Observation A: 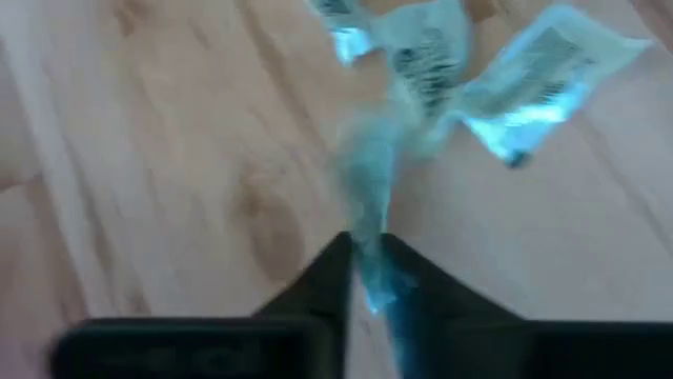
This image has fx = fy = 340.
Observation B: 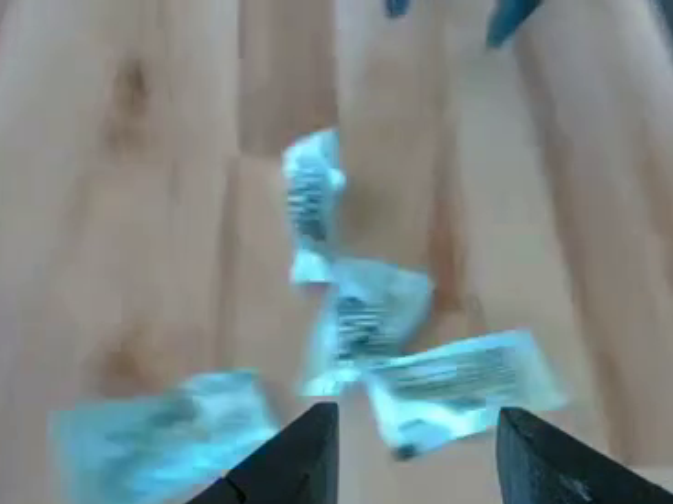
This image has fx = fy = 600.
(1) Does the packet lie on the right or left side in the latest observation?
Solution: right
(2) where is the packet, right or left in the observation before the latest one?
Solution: right
